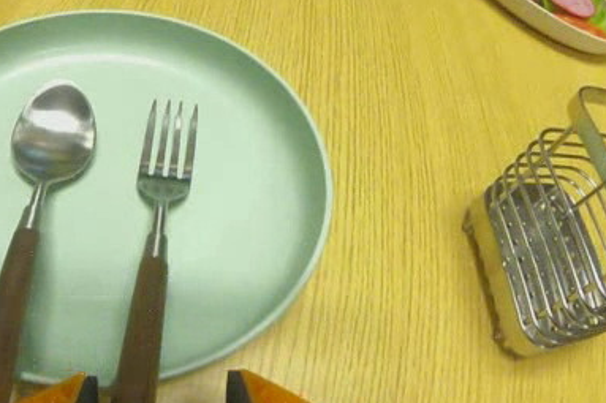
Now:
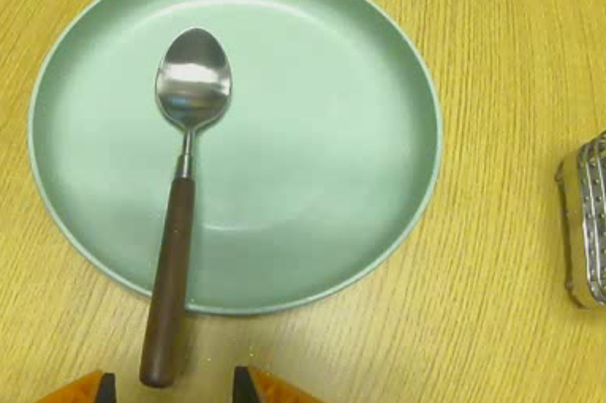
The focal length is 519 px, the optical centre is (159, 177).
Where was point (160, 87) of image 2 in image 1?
[17, 137]
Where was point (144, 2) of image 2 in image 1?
[12, 54]
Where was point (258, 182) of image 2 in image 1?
[124, 241]
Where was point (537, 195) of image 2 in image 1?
[445, 247]
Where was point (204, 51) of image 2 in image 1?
[70, 103]
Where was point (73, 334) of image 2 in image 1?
out of view
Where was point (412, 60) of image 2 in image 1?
[295, 111]
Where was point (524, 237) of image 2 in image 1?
[438, 291]
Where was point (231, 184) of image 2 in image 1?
[91, 243]
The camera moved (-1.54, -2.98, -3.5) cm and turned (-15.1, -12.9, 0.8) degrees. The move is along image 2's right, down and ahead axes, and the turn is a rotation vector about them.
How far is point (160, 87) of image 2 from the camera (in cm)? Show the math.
Match in image 1: (17, 137)
Lens distortion: too large to triangulate
Estimated depth ≈ 27.1 cm
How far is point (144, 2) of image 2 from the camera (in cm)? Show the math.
Match in image 1: (12, 54)
Lens distortion: too large to triangulate
Estimated depth ≈ 28.6 cm
